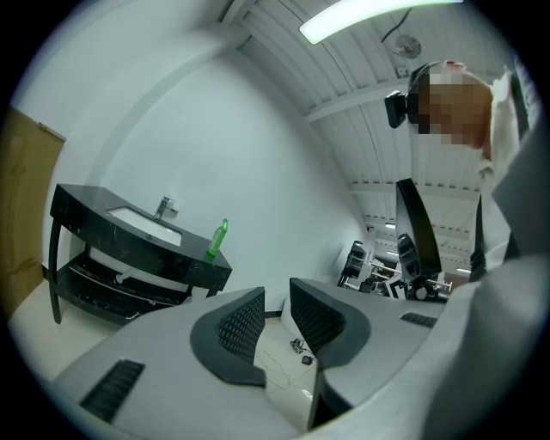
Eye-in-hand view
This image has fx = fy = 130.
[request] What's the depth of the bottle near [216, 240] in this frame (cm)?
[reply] 72.6cm
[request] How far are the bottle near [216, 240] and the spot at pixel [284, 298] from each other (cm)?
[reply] 156.4cm
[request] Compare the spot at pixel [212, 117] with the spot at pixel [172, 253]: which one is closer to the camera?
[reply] the spot at pixel [172, 253]
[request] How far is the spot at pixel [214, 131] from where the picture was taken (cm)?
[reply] 92.1cm
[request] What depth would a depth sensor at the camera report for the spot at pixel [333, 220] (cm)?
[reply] 226.1cm
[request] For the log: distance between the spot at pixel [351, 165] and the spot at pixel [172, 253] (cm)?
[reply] 274.8cm
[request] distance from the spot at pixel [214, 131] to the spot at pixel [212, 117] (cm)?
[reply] 13.3cm
